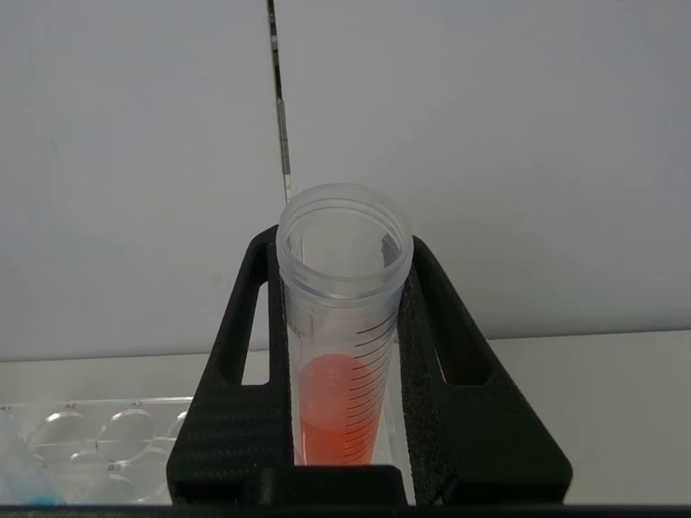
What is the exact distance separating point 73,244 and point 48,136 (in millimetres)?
81

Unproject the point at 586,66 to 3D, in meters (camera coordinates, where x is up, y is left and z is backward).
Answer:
(0.108, -0.134, -0.273)

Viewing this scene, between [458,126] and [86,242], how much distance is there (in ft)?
0.858

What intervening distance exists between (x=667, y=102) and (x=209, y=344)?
13.95 inches

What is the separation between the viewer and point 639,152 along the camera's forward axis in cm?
31.0

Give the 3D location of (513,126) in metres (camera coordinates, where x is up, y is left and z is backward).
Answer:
(0.080, -0.101, -0.291)

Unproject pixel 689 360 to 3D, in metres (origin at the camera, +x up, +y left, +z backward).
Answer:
(-0.076, -0.254, -0.370)

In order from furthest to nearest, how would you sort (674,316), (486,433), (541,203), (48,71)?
(674,316)
(541,203)
(48,71)
(486,433)

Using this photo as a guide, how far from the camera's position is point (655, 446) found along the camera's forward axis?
31.9 cm

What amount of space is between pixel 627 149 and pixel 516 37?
0.108 metres

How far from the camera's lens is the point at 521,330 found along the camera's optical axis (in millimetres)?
399

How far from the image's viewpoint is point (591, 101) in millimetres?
286

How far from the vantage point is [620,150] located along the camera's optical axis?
0.307 meters

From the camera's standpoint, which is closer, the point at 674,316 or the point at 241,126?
the point at 241,126

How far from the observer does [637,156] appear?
31.1 centimetres

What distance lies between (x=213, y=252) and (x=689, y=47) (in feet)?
1.012

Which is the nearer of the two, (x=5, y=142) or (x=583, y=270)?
(x=5, y=142)

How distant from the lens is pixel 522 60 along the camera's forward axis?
26.8 cm

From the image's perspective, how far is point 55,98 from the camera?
0.251m

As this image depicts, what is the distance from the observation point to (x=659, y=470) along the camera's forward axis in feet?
1.009

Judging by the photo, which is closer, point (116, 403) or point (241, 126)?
point (241, 126)

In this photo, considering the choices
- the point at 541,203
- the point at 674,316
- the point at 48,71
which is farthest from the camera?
the point at 674,316
